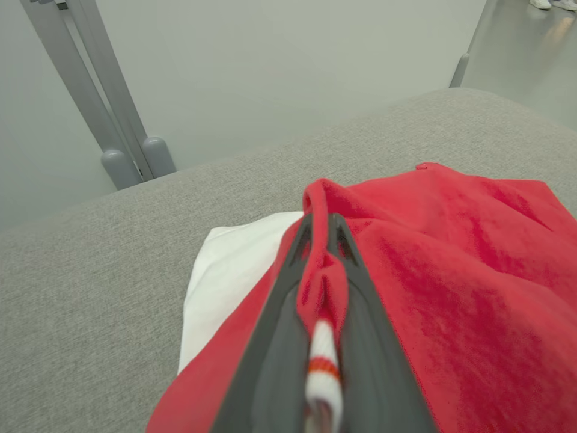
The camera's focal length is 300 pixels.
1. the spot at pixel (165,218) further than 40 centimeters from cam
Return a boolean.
false
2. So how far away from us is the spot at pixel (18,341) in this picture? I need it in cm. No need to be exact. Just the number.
18
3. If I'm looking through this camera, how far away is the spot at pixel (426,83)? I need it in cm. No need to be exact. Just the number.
86
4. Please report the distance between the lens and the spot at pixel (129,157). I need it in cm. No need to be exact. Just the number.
54
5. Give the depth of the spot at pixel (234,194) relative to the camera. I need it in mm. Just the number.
264
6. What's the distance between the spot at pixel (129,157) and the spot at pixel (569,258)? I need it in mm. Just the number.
609
